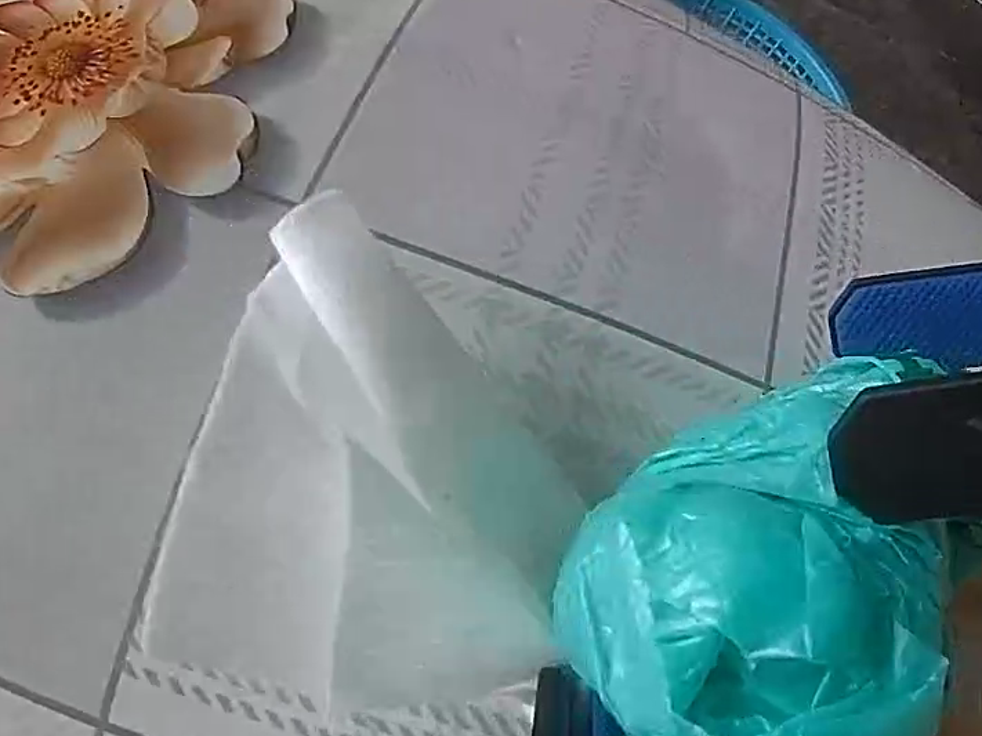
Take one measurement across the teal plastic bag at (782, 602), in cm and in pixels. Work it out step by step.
True span ≈ 5.6 cm
Edges: (552, 615), (947, 594)
Span in the image = sqrt((947 - 552)^2 + (615 - 594)^2) = 396 px
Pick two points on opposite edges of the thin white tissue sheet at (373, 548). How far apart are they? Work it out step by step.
True span ≈ 6.3 cm
Edges: (324, 704), (444, 326)
Span in the image = sqrt((444 - 324)^2 + (704 - 326)^2) = 397 px
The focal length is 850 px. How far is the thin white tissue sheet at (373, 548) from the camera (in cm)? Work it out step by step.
Depth = focal length * true span / span in the image = 850 * 6.3 / 397 = 13.5 cm
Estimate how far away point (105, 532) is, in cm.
12.1
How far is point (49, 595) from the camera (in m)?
0.114
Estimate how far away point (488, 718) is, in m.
0.135
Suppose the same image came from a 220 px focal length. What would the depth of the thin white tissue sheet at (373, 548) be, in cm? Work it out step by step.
Depth = focal length * true span / span in the image = 220 * 6.3 / 397 = 3.5 cm
